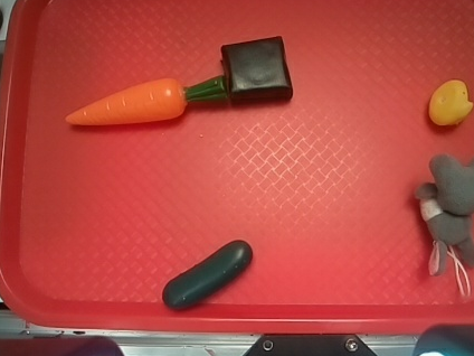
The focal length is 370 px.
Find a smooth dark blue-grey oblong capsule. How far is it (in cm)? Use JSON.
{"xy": [207, 274], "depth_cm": 27.6}
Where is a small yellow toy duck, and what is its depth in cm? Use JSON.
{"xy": [449, 103], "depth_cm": 27.7}
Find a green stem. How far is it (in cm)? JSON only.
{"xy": [207, 90], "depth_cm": 29.2}
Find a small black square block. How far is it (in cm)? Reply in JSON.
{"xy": [256, 69], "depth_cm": 28.8}
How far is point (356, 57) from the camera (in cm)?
30.4
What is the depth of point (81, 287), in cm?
29.9
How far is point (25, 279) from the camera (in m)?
0.301
